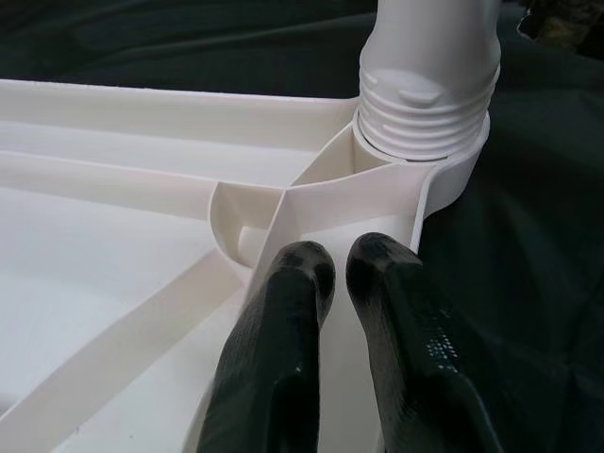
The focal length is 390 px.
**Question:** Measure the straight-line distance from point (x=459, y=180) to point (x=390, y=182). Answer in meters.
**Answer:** Straight line: 0.030 m.

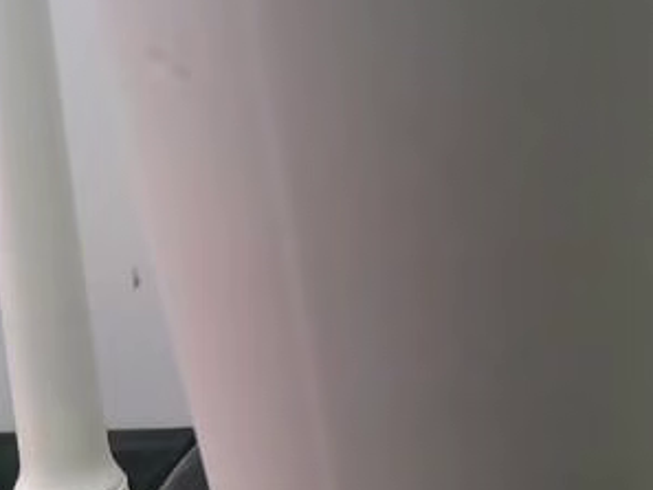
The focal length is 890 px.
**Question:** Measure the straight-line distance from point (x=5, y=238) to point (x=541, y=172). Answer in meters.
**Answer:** Straight line: 0.377 m.

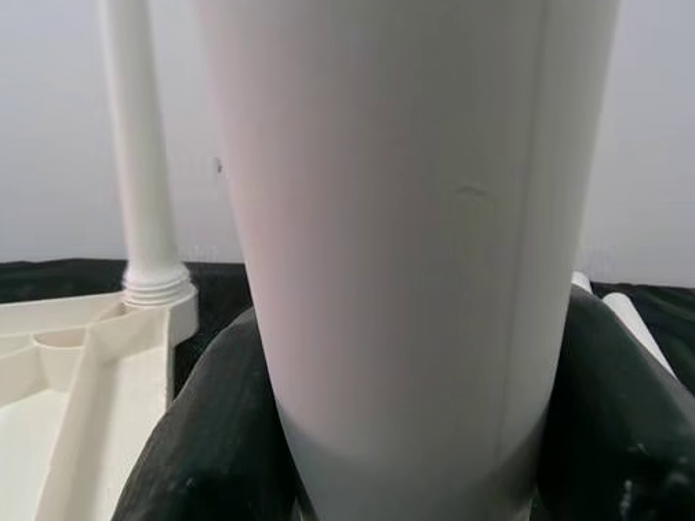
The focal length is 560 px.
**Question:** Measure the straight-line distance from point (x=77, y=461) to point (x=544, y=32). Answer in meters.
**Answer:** Straight line: 0.310 m.

